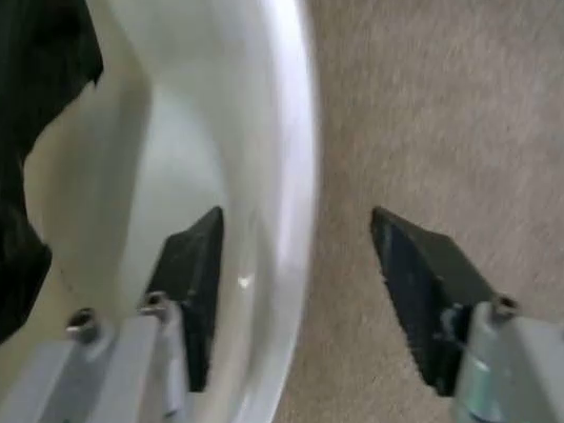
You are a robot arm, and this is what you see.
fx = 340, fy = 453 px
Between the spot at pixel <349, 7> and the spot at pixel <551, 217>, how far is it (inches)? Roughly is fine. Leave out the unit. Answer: 11
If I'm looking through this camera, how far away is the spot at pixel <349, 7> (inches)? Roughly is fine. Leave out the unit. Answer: 15
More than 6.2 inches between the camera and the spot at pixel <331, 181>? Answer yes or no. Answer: yes
